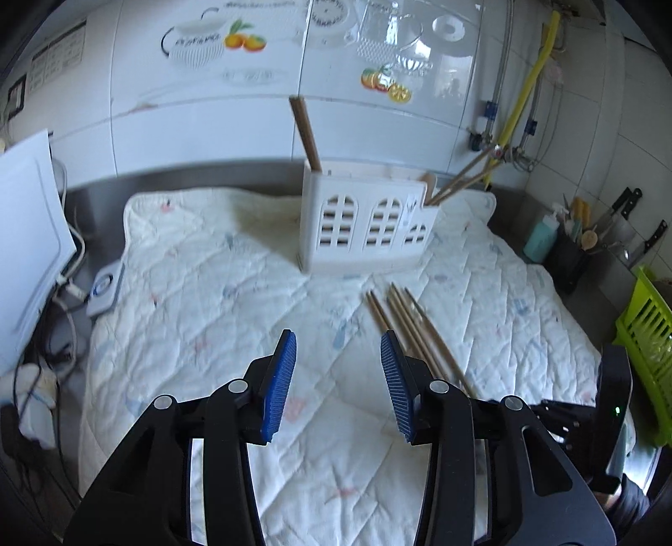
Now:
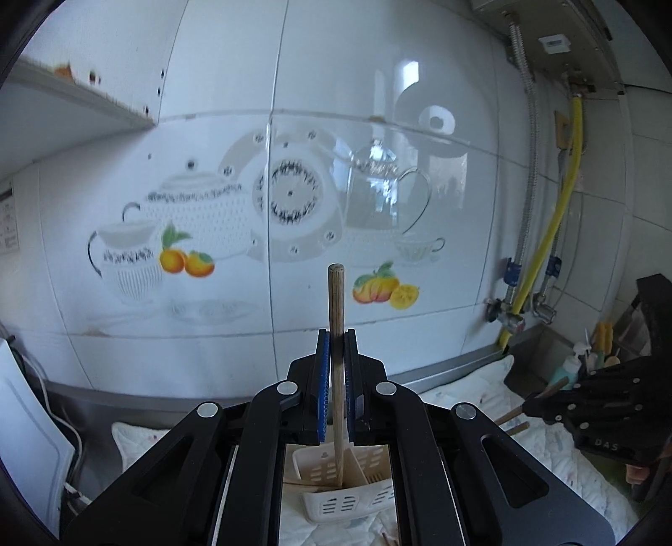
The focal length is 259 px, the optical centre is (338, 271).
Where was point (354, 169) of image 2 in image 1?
[369, 6]
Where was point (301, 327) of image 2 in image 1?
[319, 95]
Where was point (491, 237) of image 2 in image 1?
[472, 79]
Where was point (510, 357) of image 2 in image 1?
[493, 197]
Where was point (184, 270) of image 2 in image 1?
[242, 46]
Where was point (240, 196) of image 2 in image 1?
[292, 8]
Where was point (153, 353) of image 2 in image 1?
[194, 114]
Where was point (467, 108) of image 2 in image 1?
out of view
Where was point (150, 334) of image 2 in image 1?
[197, 97]
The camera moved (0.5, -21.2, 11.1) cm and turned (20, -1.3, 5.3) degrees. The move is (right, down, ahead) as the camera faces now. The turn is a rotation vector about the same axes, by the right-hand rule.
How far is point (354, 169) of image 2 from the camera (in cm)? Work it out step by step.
In image 1: (369, 6)
Lens distortion: too large to triangulate
Estimated depth ~ 26.8 cm
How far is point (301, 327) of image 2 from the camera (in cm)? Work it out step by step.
In image 1: (319, 95)
Lens distortion: too large to triangulate
Estimated depth ~ 31.2 cm
